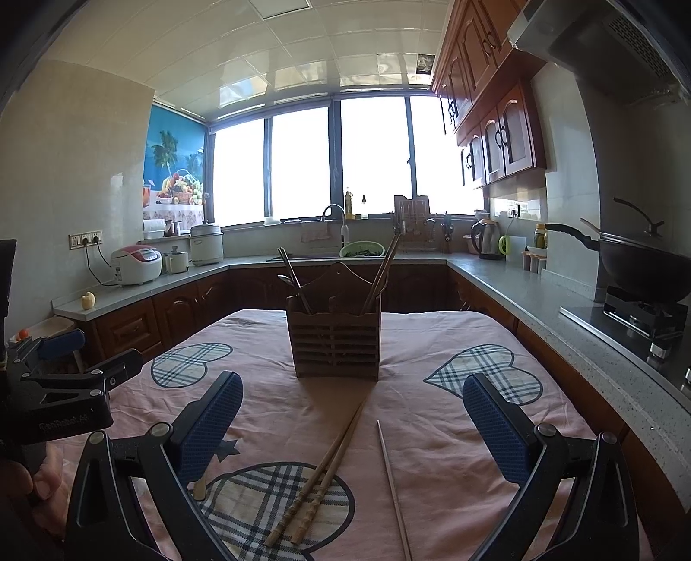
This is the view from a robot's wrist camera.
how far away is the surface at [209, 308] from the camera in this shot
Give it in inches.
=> 57.8 in.
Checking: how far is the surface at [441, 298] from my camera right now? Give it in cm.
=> 152.0 cm.
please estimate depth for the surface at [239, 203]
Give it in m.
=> 2.310 m.
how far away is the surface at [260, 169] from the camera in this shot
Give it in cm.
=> 220.3 cm.
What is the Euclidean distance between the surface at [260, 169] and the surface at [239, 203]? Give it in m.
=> 0.383 m.
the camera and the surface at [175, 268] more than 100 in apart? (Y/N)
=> N.
